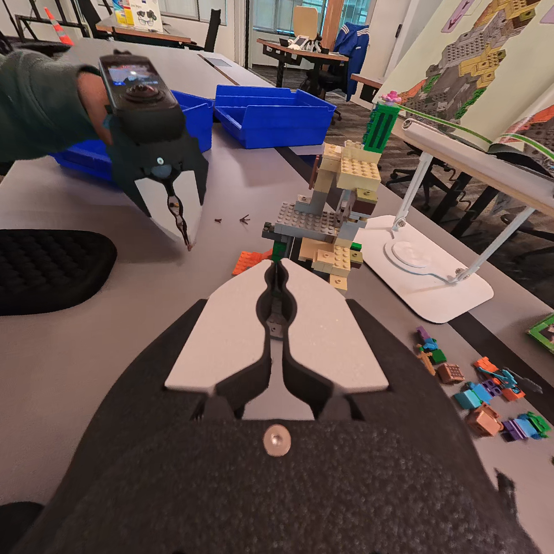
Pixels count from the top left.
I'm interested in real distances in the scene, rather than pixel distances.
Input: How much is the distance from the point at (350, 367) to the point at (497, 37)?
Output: The actual distance between the point at (350, 367) and the point at (497, 37) is close to 39.8 cm.
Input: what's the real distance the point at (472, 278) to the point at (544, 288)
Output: The estimated distance from the point at (544, 288) to the point at (472, 278) is 179.4 cm.
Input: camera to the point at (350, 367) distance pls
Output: The camera is separated from the point at (350, 367) by 6.9 cm.
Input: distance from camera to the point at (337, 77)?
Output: In this image, the depth of the point at (337, 77) is roughly 328.3 cm.
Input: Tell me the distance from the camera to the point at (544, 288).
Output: The camera is separated from the point at (544, 288) by 149.2 cm.
